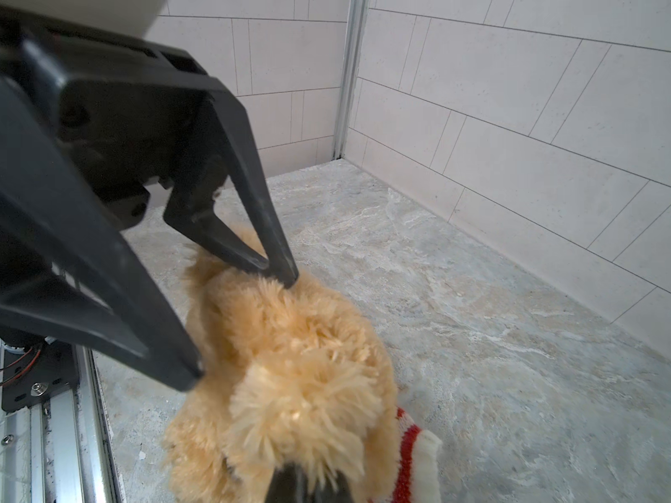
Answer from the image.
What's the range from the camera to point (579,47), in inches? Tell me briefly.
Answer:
Looking through the camera, point (579,47) is about 19.8 in away.
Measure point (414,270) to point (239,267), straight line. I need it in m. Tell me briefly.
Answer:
The real-world distance between point (414,270) and point (239,267) is approximately 0.470 m.
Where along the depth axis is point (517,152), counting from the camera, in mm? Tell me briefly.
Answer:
Seen from the camera, point (517,152) lies at a depth of 596 mm.
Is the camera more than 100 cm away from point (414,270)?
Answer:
No.
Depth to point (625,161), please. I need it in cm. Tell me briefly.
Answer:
From where the picture was taken, point (625,161) is about 50.0 cm away.
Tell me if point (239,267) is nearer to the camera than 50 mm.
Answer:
No.
